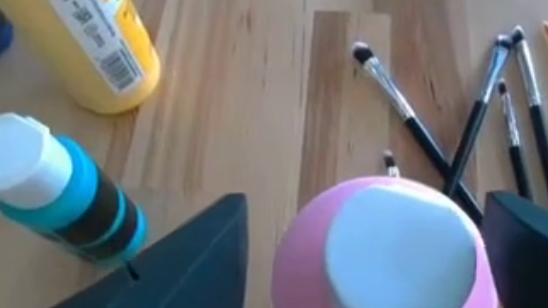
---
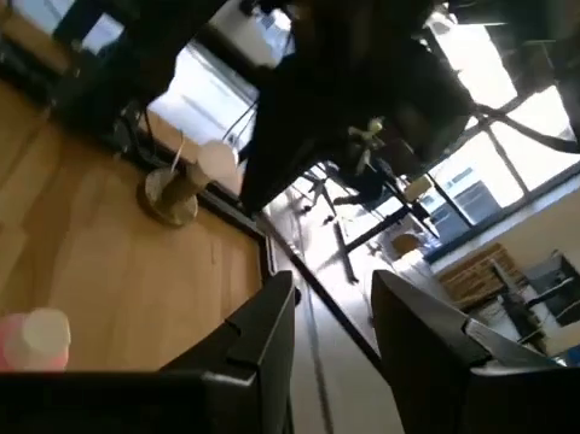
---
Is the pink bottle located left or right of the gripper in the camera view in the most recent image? left
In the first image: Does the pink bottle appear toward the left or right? right
